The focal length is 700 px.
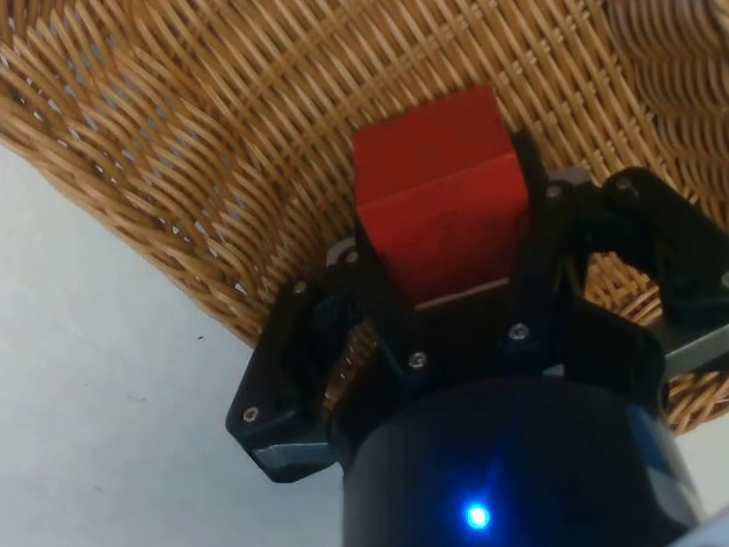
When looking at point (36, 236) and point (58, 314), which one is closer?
point (36, 236)

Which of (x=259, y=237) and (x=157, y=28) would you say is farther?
(x=259, y=237)

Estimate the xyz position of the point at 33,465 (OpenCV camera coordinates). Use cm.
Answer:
(-16.9, 9.8, 36.2)

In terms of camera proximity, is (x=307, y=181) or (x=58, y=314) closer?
(x=307, y=181)

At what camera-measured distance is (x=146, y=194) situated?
0.222 m

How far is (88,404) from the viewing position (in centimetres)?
34.1

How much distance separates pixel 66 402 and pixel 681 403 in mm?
277

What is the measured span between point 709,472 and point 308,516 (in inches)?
9.39

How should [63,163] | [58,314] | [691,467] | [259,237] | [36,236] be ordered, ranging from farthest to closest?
[691,467]
[58,314]
[36,236]
[259,237]
[63,163]

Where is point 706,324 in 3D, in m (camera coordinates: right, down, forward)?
(0.070, 0.011, 0.146)

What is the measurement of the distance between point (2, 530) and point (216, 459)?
0.430ft

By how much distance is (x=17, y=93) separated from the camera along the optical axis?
200mm

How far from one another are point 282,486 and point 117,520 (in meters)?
0.094

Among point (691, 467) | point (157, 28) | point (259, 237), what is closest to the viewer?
point (157, 28)

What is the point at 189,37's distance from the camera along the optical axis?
0.765 ft

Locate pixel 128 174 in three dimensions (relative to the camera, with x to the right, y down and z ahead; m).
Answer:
(-0.073, -0.030, 0.219)

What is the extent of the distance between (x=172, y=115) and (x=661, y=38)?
15.9 cm

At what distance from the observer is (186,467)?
1.229 ft

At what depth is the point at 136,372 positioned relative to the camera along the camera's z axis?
13.08 inches

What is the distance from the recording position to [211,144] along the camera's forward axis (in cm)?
24.4

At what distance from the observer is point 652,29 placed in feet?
0.740

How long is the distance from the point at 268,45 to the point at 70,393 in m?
0.196

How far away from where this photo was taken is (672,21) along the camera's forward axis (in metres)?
0.213
